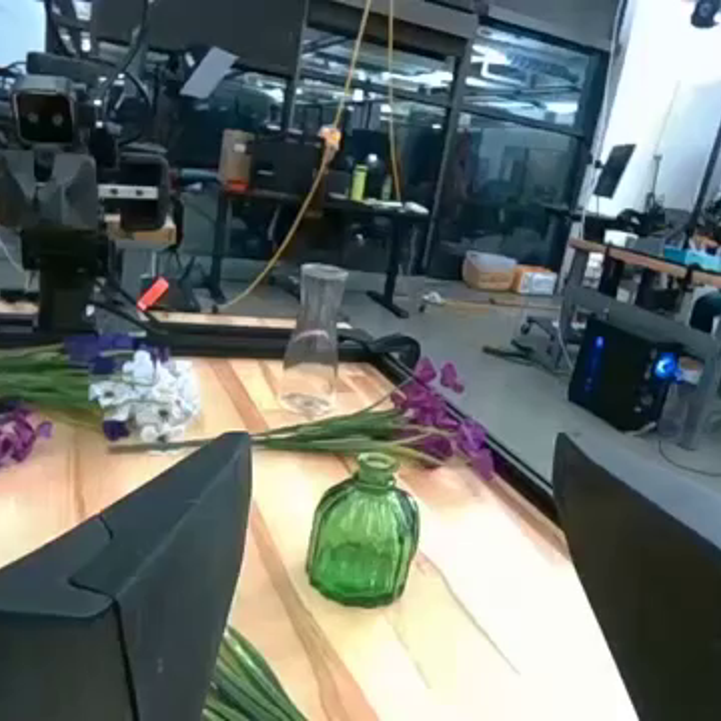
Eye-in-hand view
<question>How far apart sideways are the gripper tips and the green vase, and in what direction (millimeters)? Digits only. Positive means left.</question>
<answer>7</answer>
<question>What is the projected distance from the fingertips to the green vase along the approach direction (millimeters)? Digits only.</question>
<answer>217</answer>
